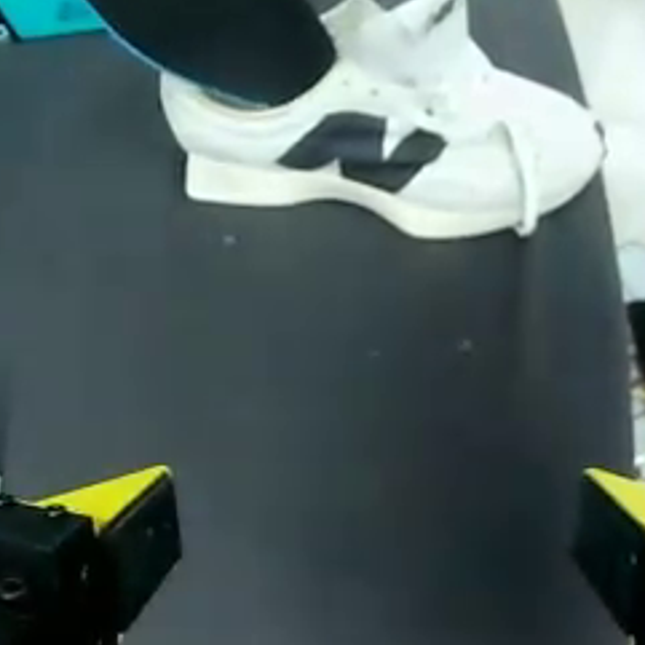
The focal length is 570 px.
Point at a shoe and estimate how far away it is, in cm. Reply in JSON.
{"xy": [418, 135], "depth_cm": 32.7}
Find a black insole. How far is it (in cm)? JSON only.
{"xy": [204, 9], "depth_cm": 26.9}
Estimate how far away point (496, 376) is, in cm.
33.2
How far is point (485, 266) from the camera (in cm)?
36.3
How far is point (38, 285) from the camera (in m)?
0.341
